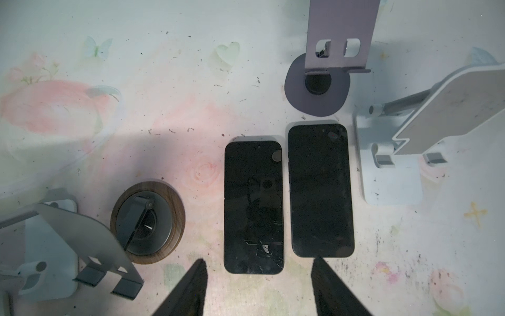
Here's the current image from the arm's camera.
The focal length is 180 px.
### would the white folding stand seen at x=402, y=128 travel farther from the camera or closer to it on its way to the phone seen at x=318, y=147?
farther

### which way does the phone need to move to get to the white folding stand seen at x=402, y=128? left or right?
right

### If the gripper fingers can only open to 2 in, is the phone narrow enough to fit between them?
nope

